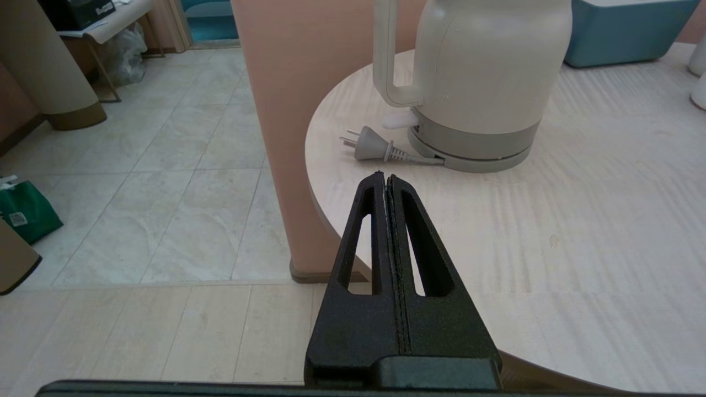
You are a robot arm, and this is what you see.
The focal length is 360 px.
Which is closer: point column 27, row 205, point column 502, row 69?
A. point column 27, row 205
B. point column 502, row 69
B
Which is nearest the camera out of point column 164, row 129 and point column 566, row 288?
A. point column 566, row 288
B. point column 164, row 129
A
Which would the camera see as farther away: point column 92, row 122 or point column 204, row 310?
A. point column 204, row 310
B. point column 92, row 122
B
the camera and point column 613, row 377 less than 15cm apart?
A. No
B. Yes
A
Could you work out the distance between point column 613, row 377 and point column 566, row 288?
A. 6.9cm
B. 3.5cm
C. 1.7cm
A
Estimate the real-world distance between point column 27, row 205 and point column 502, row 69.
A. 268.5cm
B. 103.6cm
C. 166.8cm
C
